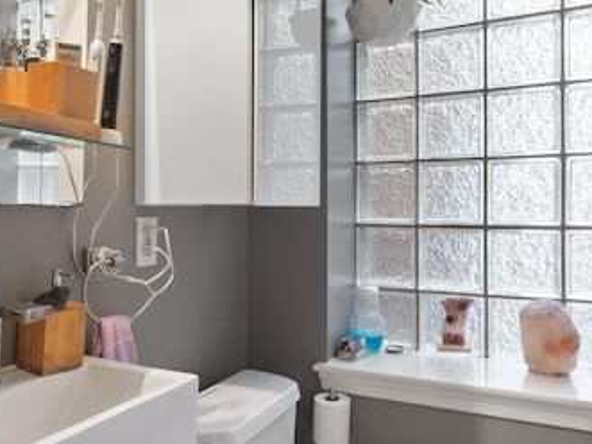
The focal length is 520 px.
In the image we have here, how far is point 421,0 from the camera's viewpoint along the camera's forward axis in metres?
1.61

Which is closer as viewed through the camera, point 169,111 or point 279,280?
point 169,111

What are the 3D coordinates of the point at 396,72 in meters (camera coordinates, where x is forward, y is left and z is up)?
(1.65, -0.31, 0.47)

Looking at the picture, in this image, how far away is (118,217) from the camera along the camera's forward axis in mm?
1138

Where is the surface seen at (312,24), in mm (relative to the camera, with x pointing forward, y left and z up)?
(1359, -39, 515)

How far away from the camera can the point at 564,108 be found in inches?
57.7

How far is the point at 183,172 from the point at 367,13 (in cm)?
73

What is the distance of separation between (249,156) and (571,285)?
979mm

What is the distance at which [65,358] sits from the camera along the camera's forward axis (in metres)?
0.94

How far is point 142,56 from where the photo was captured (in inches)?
45.6

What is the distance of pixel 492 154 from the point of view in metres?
1.54

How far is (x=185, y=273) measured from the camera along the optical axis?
4.38 ft

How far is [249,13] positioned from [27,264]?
667 mm

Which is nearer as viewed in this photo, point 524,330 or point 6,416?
point 6,416

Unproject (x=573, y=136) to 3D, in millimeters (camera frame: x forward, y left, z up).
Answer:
(1457, -755, 232)

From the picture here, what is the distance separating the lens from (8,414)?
833mm

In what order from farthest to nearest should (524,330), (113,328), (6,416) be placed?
(524,330), (113,328), (6,416)

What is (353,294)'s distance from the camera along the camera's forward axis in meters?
1.64

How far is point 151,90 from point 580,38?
116 centimetres

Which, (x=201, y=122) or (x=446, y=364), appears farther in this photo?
(x=446, y=364)

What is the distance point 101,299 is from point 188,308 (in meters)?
0.29

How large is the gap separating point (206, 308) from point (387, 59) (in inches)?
37.5

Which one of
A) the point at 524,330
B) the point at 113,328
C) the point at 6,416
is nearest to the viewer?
the point at 6,416
